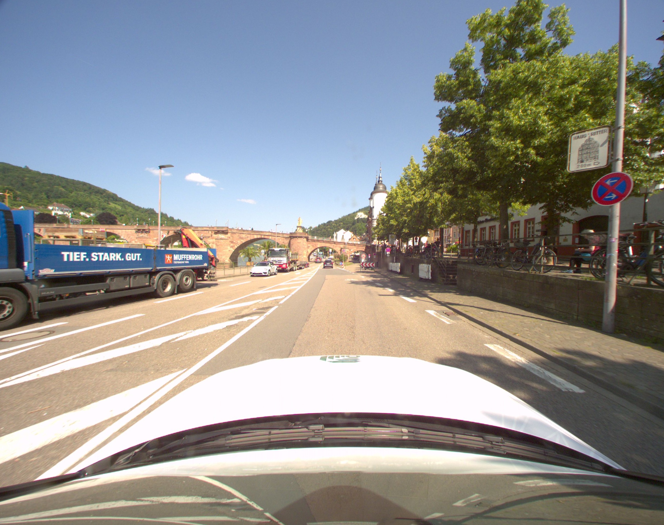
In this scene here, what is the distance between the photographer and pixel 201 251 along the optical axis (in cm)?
1344

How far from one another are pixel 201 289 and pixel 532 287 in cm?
1435

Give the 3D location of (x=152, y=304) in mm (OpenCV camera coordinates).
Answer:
(-6645, 1533, 8953)

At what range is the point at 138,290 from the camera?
947 cm

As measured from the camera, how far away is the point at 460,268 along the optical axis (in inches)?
454

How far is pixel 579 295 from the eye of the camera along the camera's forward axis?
18.0ft

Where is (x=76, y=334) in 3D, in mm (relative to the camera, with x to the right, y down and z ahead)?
(-5491, 1538, 5249)

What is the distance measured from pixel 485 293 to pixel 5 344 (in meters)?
12.8

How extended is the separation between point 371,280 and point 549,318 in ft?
38.6

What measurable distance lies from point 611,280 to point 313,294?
8.69 meters

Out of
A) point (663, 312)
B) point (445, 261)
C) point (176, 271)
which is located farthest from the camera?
point (445, 261)

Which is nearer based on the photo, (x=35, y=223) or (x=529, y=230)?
(x=35, y=223)

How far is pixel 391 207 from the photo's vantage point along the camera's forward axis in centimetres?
2669

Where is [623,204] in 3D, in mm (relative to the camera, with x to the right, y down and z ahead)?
(19531, -3785, 16927)

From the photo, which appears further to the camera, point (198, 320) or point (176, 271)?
point (176, 271)

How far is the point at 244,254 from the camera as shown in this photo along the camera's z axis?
53.4 metres

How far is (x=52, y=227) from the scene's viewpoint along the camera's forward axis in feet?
24.5

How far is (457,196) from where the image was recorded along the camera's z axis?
12.8 metres

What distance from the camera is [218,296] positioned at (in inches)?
402

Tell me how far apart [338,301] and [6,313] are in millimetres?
8424

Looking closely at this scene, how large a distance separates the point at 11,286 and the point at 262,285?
368 inches

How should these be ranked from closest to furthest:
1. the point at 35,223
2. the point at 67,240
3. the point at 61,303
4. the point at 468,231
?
the point at 35,223 → the point at 61,303 → the point at 67,240 → the point at 468,231
